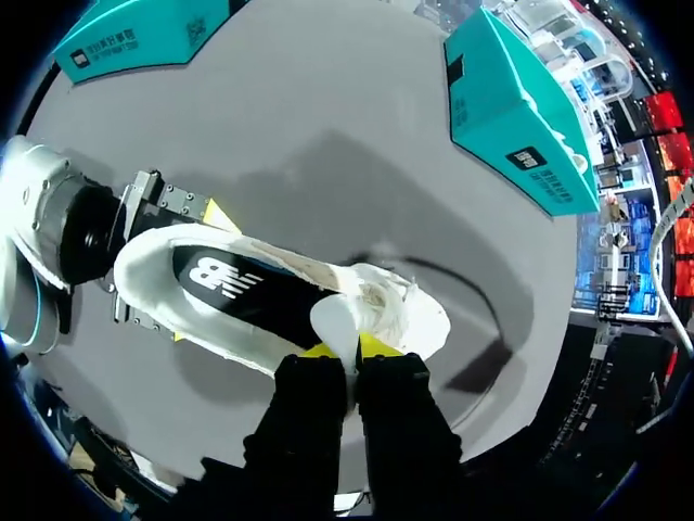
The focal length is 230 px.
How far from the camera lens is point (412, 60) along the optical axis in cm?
27.8

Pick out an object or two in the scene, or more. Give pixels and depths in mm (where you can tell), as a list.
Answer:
- white tongue (334, 319)
- black insole (240, 287): 167 mm

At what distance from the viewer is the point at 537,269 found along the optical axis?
0.358m

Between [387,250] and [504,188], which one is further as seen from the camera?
[504,188]

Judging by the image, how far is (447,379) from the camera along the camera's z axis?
0.915 feet

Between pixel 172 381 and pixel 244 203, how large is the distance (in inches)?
8.78

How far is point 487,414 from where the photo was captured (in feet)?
1.041

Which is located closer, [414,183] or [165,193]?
[165,193]

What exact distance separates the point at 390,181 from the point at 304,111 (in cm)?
13.1

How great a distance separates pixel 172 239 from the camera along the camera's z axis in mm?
112

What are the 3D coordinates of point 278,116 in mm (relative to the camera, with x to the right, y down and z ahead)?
(-80, -150, 217)

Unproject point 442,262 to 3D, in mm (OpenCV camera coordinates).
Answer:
(119, 14, 275)

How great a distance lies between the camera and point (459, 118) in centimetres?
26.8

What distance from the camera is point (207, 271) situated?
0.157 meters

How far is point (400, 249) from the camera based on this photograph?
257 millimetres

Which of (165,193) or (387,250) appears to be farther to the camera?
(387,250)

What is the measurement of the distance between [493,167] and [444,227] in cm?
16.6

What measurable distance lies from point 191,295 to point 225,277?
3.7cm
